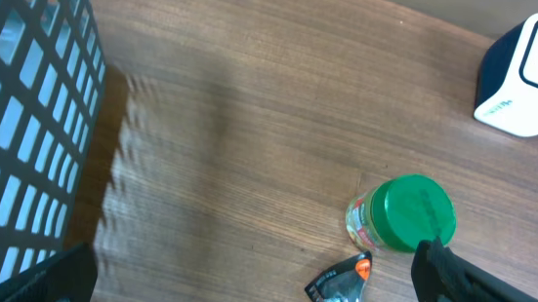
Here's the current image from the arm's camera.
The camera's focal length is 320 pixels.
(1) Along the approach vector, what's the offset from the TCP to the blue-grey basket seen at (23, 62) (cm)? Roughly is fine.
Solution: 10 centimeters forward.
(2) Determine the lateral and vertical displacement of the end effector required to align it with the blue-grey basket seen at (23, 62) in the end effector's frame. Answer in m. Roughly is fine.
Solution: The sideways and vertical offset from the gripper's axis to the blue-grey basket seen at (23, 62) is 0.12 meters left and 0.04 meters up.
